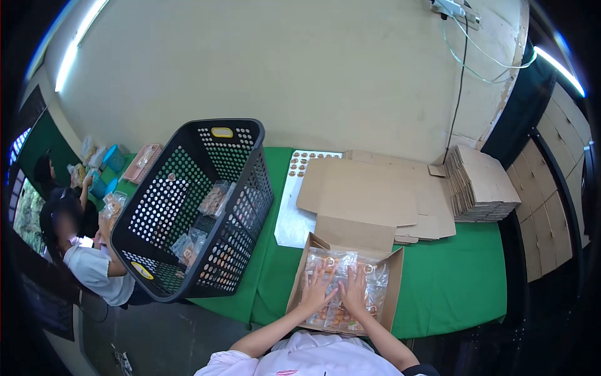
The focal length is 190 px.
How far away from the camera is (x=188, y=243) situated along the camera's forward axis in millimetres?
693

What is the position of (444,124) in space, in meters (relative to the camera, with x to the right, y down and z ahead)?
(0.612, -0.288, 0.636)

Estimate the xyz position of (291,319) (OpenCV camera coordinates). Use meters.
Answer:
(-0.034, 0.346, 0.434)

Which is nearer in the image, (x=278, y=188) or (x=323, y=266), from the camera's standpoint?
(x=323, y=266)

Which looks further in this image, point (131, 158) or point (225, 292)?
point (131, 158)

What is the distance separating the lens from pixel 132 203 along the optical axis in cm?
48.1

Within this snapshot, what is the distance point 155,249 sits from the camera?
1.838 ft

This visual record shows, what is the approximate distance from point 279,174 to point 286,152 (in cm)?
14.0

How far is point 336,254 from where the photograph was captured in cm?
63.1

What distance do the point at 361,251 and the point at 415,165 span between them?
516 millimetres

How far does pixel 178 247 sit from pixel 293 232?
1.644 feet

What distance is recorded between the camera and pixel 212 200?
75.8 cm

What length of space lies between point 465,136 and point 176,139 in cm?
126.3

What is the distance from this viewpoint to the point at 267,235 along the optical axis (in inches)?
27.87

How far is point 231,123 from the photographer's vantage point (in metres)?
0.579

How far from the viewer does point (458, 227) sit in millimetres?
650

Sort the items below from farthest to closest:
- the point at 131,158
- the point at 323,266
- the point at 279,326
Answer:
the point at 131,158 → the point at 323,266 → the point at 279,326

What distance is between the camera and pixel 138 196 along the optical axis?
498 millimetres

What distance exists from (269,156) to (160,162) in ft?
1.751

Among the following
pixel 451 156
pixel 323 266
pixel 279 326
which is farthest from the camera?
pixel 451 156

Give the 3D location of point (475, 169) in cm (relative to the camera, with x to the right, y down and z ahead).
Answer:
(156.1, -19.4, 121.0)

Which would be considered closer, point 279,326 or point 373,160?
point 279,326

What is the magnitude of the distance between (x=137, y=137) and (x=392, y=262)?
196.3cm
